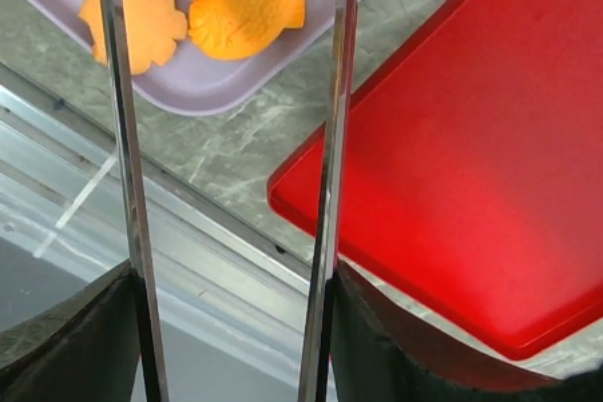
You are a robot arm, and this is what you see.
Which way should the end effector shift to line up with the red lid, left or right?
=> right
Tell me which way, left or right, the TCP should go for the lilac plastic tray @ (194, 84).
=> left
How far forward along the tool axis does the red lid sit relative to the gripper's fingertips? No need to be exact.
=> 11 cm
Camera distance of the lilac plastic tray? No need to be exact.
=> 25 cm
